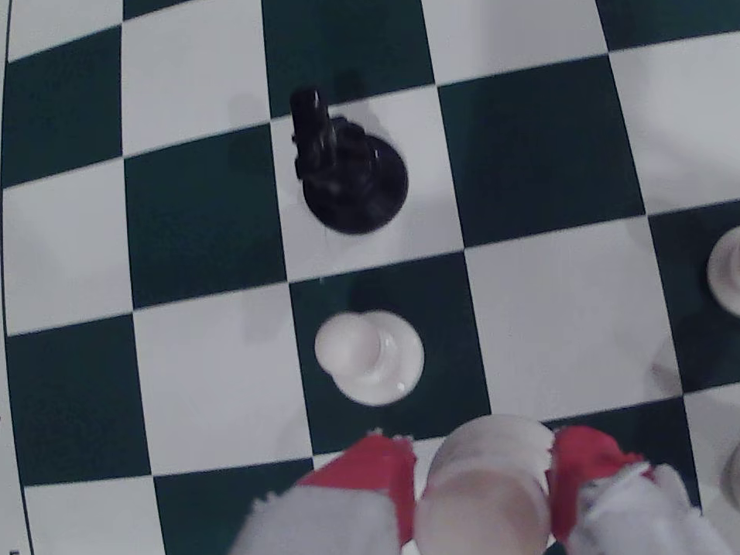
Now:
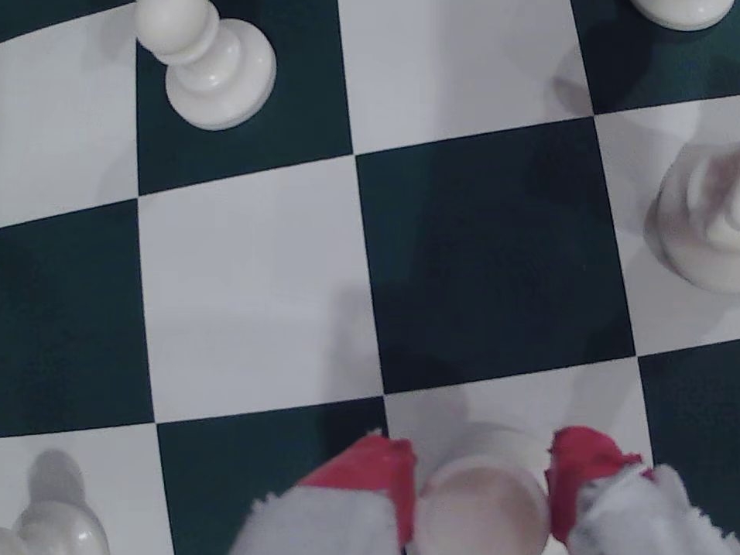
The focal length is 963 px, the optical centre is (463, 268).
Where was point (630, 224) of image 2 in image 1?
[709, 480]
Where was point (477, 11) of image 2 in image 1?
[588, 305]
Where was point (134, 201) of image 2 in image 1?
[309, 462]
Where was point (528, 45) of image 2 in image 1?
[631, 335]
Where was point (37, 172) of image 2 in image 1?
[215, 430]
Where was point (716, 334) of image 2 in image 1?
out of view
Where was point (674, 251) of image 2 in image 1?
out of view
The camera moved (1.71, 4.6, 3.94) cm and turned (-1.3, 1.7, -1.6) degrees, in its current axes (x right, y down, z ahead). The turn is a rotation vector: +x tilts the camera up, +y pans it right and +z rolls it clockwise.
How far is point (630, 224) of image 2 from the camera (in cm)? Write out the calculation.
In image 1: (709, 480)
Lens distortion: too large to triangulate
Depth: about 14.4 cm
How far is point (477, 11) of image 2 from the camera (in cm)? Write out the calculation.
In image 1: (588, 305)
Lens distortion: too large to triangulate
Depth: about 15.3 cm
